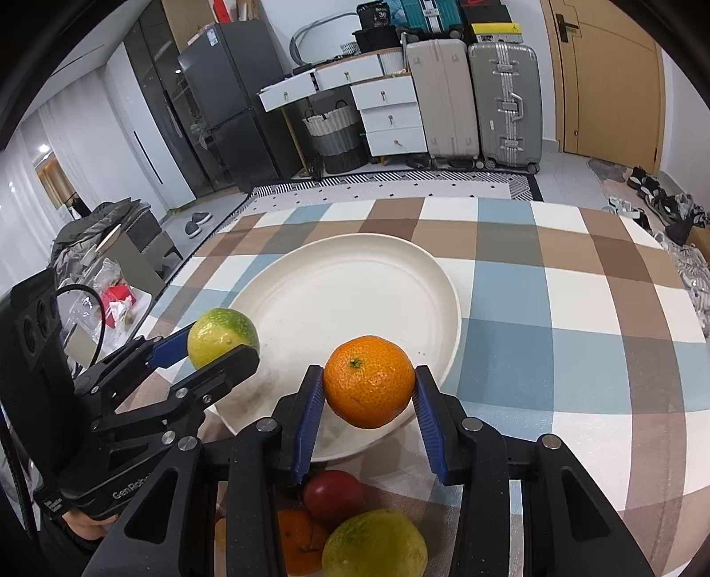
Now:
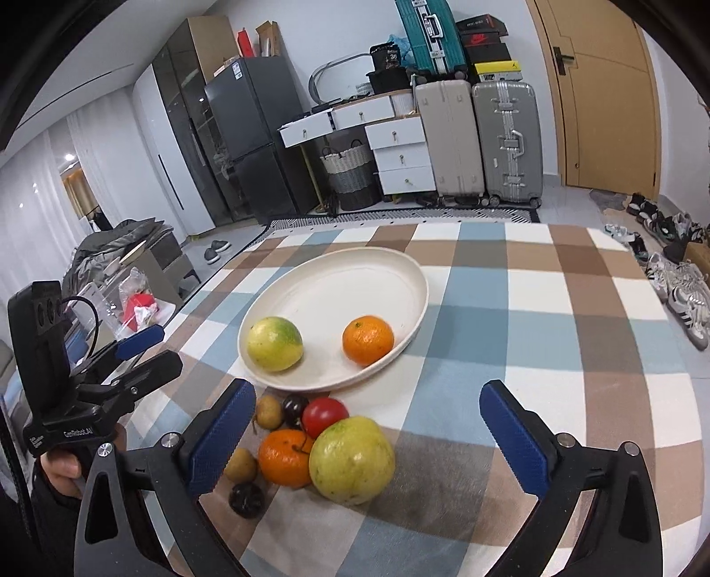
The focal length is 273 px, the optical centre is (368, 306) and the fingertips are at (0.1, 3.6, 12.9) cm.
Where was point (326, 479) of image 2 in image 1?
out of view
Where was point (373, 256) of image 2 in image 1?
[377, 246]
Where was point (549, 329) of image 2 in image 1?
[596, 355]
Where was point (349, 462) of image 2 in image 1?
out of view
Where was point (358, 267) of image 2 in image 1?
[359, 260]
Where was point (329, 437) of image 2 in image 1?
[345, 552]
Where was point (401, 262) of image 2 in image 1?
[415, 257]
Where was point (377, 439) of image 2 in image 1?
[408, 549]
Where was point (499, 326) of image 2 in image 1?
[542, 352]
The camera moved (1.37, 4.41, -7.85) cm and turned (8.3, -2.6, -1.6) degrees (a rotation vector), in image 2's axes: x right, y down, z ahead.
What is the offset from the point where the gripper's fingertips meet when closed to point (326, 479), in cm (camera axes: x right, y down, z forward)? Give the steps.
In image 1: out of view, so can't triangulate
Estimated depth: about 13.1 cm
Right of the camera: about -2.4 cm
Down from the camera: about 9.8 cm
Offset = (right, down, depth) - fingertips = (-2.4, 9.8, 13.1) - (0.1, 3.6, 12.9) = (-2.5, 6.2, 0.2) cm
Between the fingers? no
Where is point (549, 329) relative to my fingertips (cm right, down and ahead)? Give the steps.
In image 1: (596, 355)
Lens distortion: too large to triangulate
Estimated depth: about 21.8 cm
Right of the camera: about 17.2 cm
Down from the camera: about 2.1 cm
Offset = (right, down, depth) - fingertips = (17.2, 2.1, 21.8) - (0.1, 3.6, 12.9) = (17.1, -1.5, 8.9) cm
Between the fingers? no
